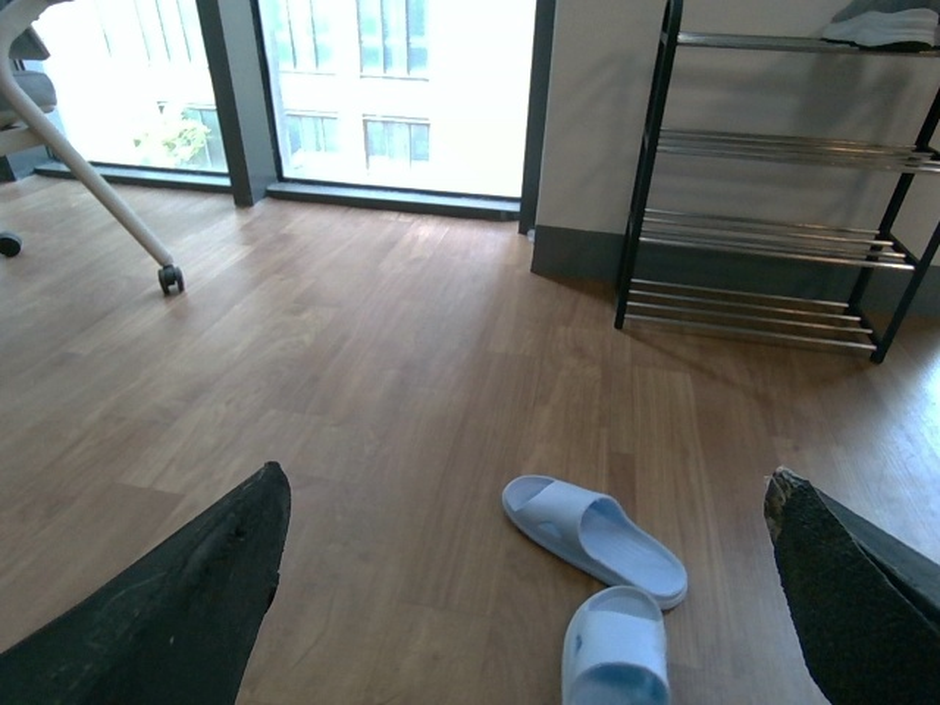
Prompt: What does the slipper at pixel (x=576, y=522) measure across? No need to be exact. Tell me briefly.
Response: The slipper at pixel (x=576, y=522): about 4 inches.

Prompt: Report the longest visible dimension of the slipper at pixel (x=576, y=522). No need to be exact. Tell me briefly.
Response: 9 inches.

Prompt: Give the 3D distance separating the slipper at pixel (x=576, y=522) and the small caster at pixel (x=171, y=275). No need to be exact. Tell me briefly.
Response: Roughly 42 inches in a straight line.

